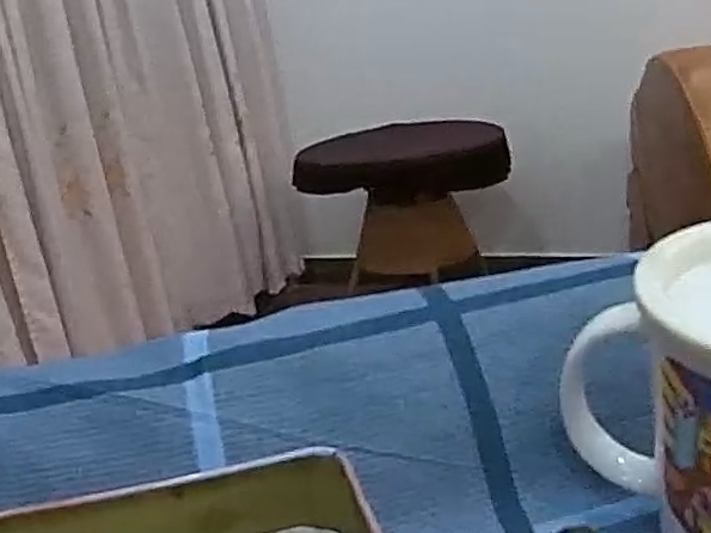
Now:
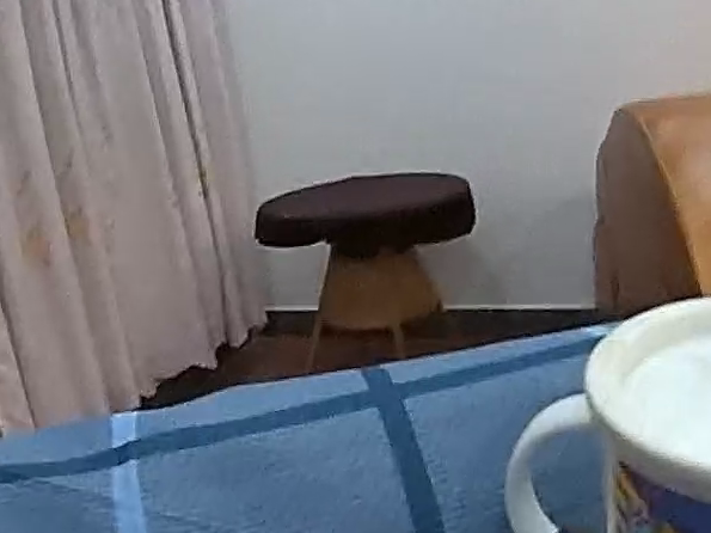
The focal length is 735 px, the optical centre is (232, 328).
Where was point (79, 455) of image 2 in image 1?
[152, 371]
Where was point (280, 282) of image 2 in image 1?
[317, 229]
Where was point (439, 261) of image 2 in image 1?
[475, 207]
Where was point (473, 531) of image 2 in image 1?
[530, 436]
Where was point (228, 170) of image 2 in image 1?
[264, 118]
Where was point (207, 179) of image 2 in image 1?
[243, 128]
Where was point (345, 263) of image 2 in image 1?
[383, 209]
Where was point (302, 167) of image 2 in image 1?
[339, 115]
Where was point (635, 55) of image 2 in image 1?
[667, 6]
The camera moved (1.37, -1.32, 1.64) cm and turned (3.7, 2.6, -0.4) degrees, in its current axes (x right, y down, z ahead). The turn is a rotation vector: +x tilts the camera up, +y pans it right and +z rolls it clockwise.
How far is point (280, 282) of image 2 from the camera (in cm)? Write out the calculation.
In image 1: (317, 229)
Lens distortion: small
With the camera's turn undone = (317, 229) rotated by (-3.7, -2.6, 0.4) degrees = (283, 278)
Disparity in y = 278 − 282 = -4 px, too small to triangulate
Depth by eye ≈ 262.6 cm
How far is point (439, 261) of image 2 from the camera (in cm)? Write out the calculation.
In image 1: (475, 207)
Lens distortion: too large to triangulate
Depth by eye ≈ 244.3 cm
